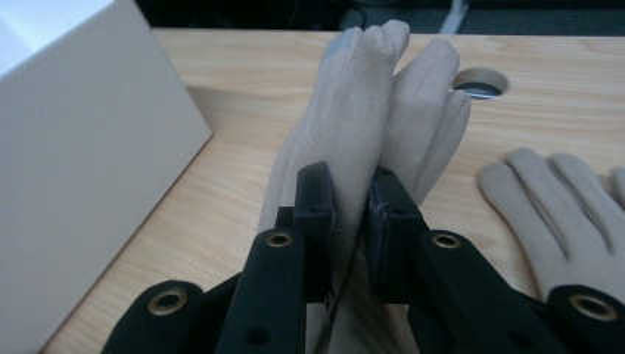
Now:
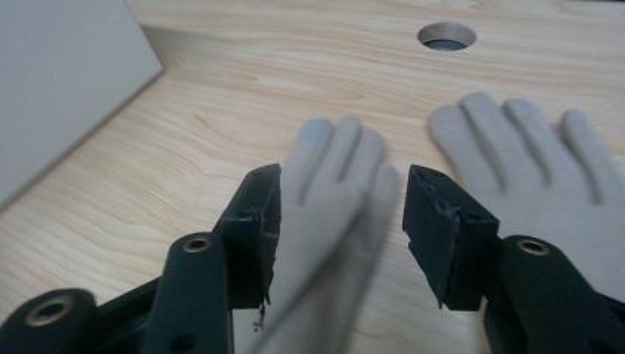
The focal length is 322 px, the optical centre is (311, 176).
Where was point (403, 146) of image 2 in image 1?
[455, 206]
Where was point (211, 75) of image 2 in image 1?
[259, 137]
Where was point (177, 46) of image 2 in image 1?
[220, 106]
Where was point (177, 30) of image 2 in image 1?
[216, 88]
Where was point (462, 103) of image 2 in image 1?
[508, 161]
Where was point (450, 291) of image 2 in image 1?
on the gripper
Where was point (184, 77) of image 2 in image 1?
[234, 140]
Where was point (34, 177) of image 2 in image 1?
[116, 254]
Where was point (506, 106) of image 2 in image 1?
[553, 162]
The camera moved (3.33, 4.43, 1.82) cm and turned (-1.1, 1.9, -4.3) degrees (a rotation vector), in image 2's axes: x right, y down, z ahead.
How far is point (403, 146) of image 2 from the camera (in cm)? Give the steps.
Same point in image 1: (455, 206)
Lens distortion: small
Corrected for the turn = (455, 206) rotated by (1.1, -1.9, 4.3) degrees = (440, 210)
Shift in y = 210 − 146 = 64 px
Pixels from centre = 210 − 176 = 34 px
Depth = (focal length × move down − pixels from centre × move ahead) ÷ shift = (322 × 4.43 − 34 × 1.82) ÷ 64 = (1426.46 − 61.88) ÷ 64 = 1364.58 ÷ 64 = 21.3 cm
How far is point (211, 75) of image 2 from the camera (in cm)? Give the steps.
Same point in image 1: (259, 137)
Lens distortion: small
Corrected for the turn = (259, 137) rotated by (1.1, -1.9, 4.3) degrees = (251, 126)
Shift in y = 126 − 75 = 51 px
Pixels from centre = 126 − 176 = -50 px
Depth = (focal length × move down − pixels from centre × move ahead) ÷ shift = (322 × 4.43 − (-50) × 1.82) ÷ 51 = (1426.46 − (-91)) ÷ 51 = 1517.46 ÷ 51 = 29.8 cm
